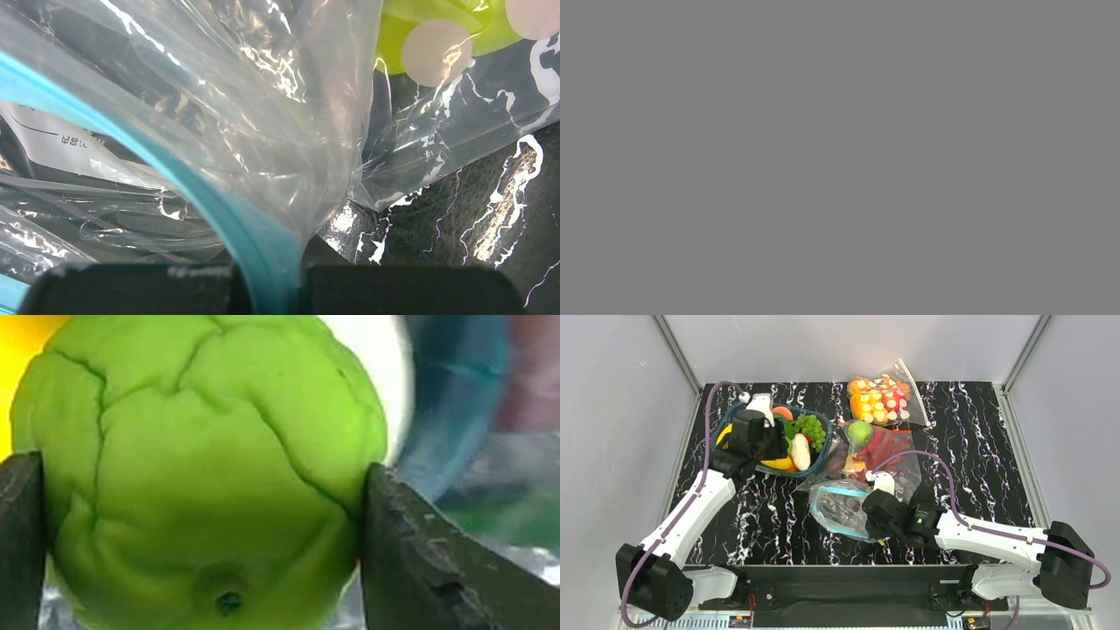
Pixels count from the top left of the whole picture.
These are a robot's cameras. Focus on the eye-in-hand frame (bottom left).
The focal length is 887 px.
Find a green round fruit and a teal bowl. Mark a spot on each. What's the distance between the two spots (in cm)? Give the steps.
Green round fruit: at (198, 450), depth ≈ 12.9 cm
Teal bowl: at (472, 320), depth ≈ 28.0 cm
Offset in the image plane ≈ 8.8 cm
Depth offset = 28.0 - 12.9 = 15.1 cm
Distance = √(offset in the image plane² + depth offset²) = √(8.8² + 15.1²) = 17.5 cm
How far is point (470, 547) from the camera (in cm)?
10.6
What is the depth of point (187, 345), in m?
0.137
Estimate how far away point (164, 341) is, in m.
0.138
